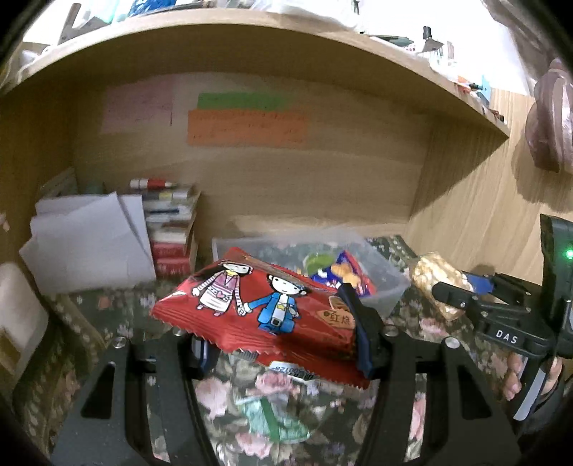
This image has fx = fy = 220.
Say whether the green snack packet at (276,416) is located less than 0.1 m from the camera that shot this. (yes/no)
no
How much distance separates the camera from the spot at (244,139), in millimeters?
Roughly 346 mm.
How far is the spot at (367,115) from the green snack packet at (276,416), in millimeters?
Looks like 480 mm.
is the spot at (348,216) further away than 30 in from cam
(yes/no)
no
